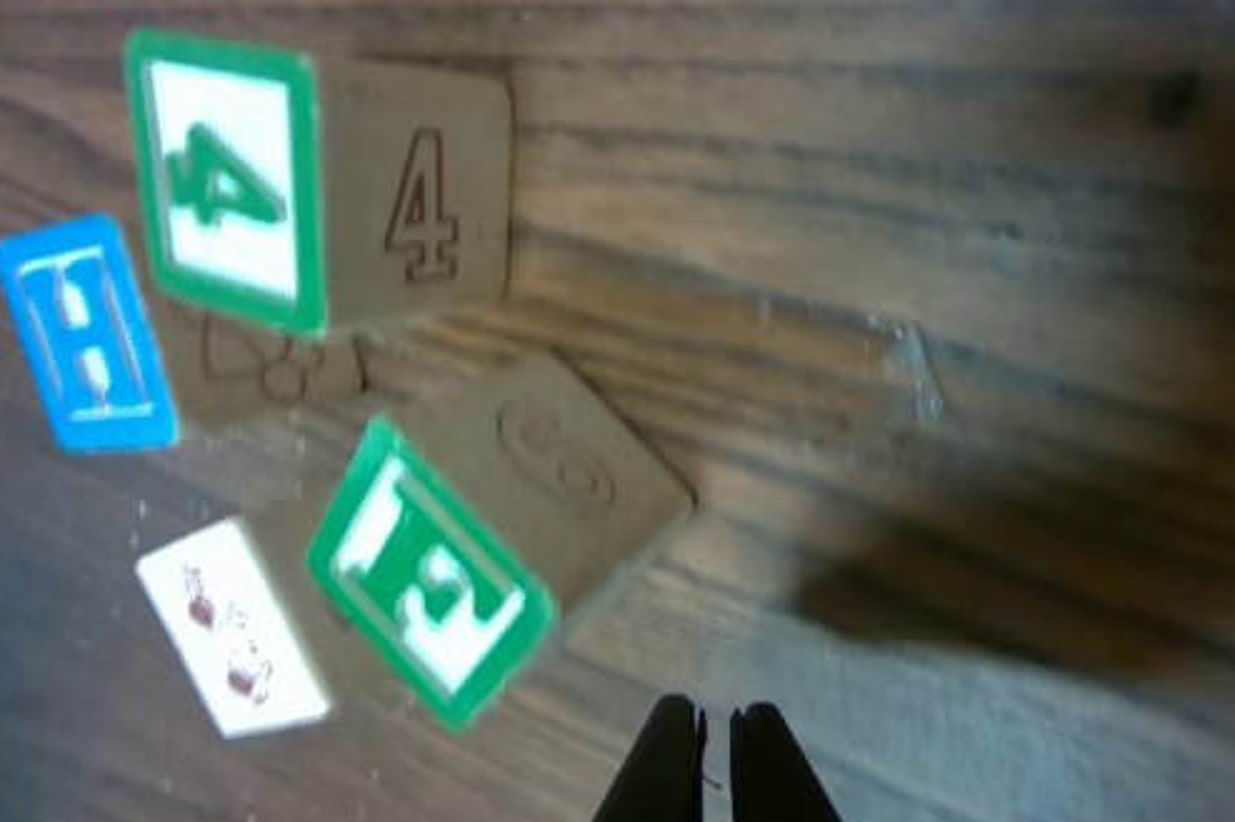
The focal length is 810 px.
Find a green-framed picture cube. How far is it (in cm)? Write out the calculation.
Pixel: (326, 163)
Edge pixels: (291, 334), (330, 60)
Apparent size = √((330 - 291)² + (334 - 60)²) = 277 px
True size ≈ 2.9 cm
Depth = focal length × true size / apparent size = 810 × 2.9 / 277 = 8.5 cm
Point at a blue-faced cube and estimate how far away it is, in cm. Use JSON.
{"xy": [153, 373], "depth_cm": 10.4}
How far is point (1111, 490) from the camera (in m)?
0.09
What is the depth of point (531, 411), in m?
0.10
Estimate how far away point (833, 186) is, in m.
0.09
